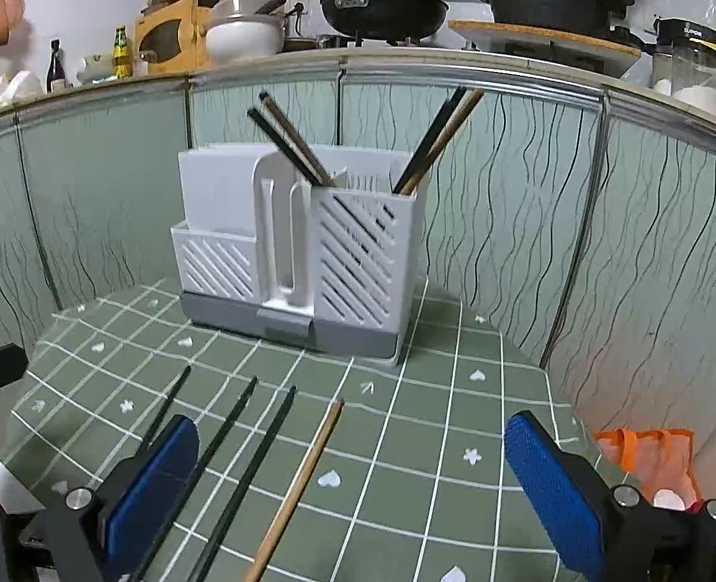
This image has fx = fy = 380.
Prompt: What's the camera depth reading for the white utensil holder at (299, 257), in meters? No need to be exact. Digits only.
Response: 0.33

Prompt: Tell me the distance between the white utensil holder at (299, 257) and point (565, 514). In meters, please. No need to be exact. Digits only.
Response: 0.29

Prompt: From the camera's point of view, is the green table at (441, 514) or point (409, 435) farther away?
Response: point (409, 435)

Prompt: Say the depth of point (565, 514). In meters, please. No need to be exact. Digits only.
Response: 0.07

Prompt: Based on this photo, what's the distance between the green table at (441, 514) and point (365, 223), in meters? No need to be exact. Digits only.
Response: 0.22

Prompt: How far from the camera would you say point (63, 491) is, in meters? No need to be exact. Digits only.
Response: 0.20

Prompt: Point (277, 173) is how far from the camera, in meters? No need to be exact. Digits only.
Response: 0.32

